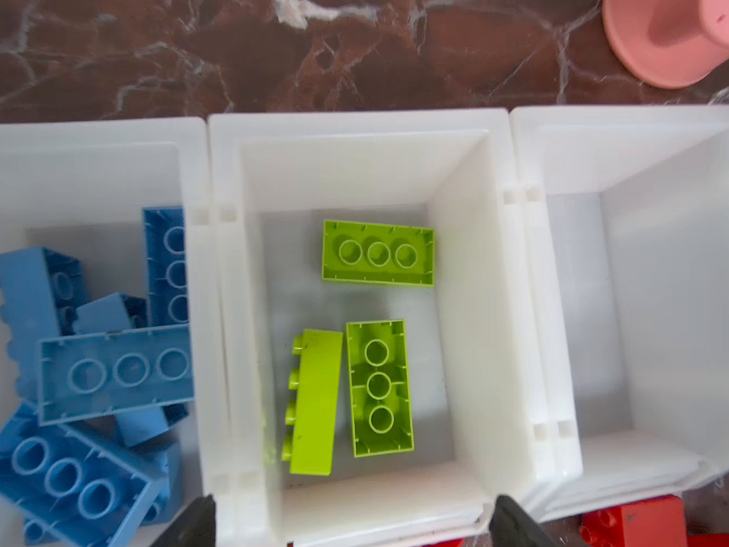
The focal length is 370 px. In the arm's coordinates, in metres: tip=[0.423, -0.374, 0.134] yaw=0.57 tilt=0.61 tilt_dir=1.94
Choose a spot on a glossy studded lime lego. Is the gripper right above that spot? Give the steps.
Glossy studded lime lego: at (317, 345)
Spot straight below the gripper: (326, 447)
Gap right in the image ≈ -0.005 m
Gap up in the image ≈ 0.045 m
Image right, in the arm's axes = (cos(yaw), sin(yaw)) = (cos(0.57), sin(0.57)) = (0.842, 0.540)
Image up, in the arm's axes = (-sin(yaw), cos(yaw)) = (-0.540, 0.842)
Move = gap right · image right + gap up · image up = -0.005 · (0.842, 0.540) + 0.045 · (-0.540, 0.842) = (-0.029, 0.035) m
New position = tip + move = (0.423, -0.374) + (-0.029, 0.035) = (0.394, -0.339) m
Length of the move = √((-0.029)² + 0.035²) = 0.045 m
Lined up (within 0.02 m)? 0.045 ≥ 0.02, so no
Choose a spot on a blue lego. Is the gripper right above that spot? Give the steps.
Blue lego: at (78, 484)
Spot straight below the gripper: (326, 447)
Gap right in the image ≈ -0.100 m
Gap up in the image ≈ -0.008 m
Image right, in the arm's axes = (cos(yaw), sin(yaw)) = (cos(0.57), sin(0.57)) = (0.842, 0.540)
Image up, in the arm's axes = (-sin(yaw), cos(yaw)) = (-0.540, 0.842)
Move = gap right · image right + gap up · image up = -0.100 · (0.842, 0.540) + (-0.008) · (-0.540, 0.842) = (-0.080, -0.061) m
New position = tip + move = (0.423, -0.374) + (-0.080, -0.061) = (0.343, -0.435) m
Length of the move = √((-0.080)² + (-0.061)²) = 0.101 m
Lined up (within 0.02 m)? 0.101 ≥ 0.02, so no
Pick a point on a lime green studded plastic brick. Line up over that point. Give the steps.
Lime green studded plastic brick: at (371, 253)
Spot straight below the gripper: (326, 447)
Gap right in the image ≈ 0.026 m
Gap up in the image ≈ 0.093 m
Image right, in the arm's axes = (cos(yaw), sin(yaw)) = (cos(0.57), sin(0.57)) = (0.842, 0.540)
Image up, in the arm's axes = (-sin(yaw), cos(yaw)) = (-0.540, 0.842)
Move = gap right · image right + gap up · image up = 0.026 · (0.842, 0.540) + 0.093 · (-0.540, 0.842) = (-0.028, 0.092) m
New position = tip + move = (0.423, -0.374) + (-0.028, 0.092) = (0.395, -0.282) m
Length of the move = √((-0.028)² + 0.092²) = 0.096 m
Lined up before moving (within 0.02 m)? 0.096 ≥ 0.02, so no
